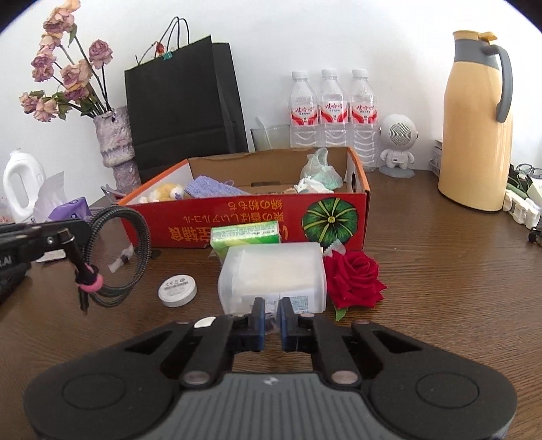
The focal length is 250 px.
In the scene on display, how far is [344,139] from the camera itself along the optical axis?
478mm

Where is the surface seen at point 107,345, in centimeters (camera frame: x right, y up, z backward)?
(-15.8, -9.7, -19.0)

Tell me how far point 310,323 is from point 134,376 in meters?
0.07

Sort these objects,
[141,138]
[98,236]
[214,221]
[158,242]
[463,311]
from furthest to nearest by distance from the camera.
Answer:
1. [141,138]
2. [98,236]
3. [158,242]
4. [214,221]
5. [463,311]

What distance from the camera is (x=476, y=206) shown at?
1.034 feet

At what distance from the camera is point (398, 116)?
0.42 m

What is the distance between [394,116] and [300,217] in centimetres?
36.2

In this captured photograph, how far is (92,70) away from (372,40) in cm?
63.6

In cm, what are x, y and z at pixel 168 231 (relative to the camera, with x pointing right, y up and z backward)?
(-13.4, 1.7, -30.9)

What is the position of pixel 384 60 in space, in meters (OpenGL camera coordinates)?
(0.245, 0.399, -0.396)

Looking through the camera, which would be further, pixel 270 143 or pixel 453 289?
pixel 270 143

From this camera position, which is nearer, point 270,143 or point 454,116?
point 454,116

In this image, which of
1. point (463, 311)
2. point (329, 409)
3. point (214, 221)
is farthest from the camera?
point (214, 221)

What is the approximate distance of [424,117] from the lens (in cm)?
44.5

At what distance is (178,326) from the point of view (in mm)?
82

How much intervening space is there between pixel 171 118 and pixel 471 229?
0.59 metres

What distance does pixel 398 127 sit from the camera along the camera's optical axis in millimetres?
419

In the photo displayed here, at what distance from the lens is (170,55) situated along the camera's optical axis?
0.39 metres

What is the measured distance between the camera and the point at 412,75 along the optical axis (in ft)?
1.31

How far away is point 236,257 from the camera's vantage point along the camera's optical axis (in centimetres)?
21.5

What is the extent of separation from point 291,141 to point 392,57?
1.028 ft

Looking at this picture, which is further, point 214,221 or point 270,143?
point 270,143

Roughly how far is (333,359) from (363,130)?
0.50 m
